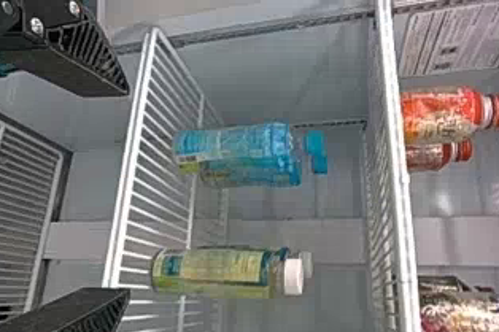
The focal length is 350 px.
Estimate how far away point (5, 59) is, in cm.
12.0
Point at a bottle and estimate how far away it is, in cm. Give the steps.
Location: (447, 113)
Opposite edges: (455, 88), (459, 140)
Span in pixels = √((459 − 455)² + (140 − 88)²) = 52 px
Real span ≈ 5.9 cm
Depth = focal length × real span ÷ span in pixels = 350 × 5.9 ÷ 52 = 39.7 cm
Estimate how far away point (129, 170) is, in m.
0.383
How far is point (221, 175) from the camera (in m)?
0.564
